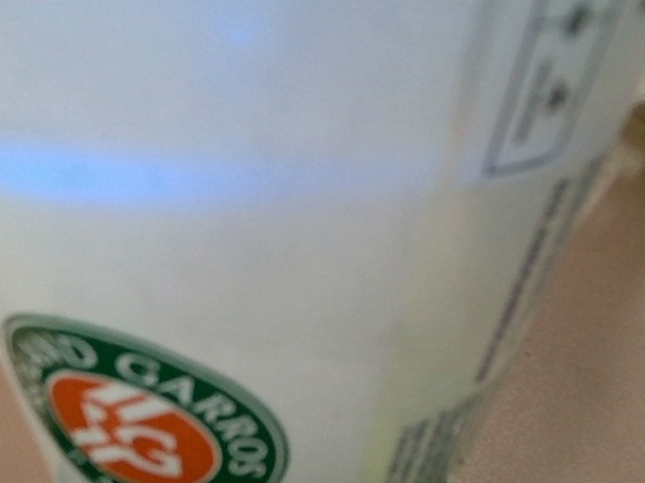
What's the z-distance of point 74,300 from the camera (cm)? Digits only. 6
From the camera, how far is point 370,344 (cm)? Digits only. 6
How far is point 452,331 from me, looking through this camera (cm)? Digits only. 7
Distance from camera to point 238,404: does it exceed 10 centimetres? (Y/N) N
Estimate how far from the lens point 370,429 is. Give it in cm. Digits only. 7
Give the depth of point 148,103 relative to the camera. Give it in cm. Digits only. 5
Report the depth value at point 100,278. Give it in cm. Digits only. 6
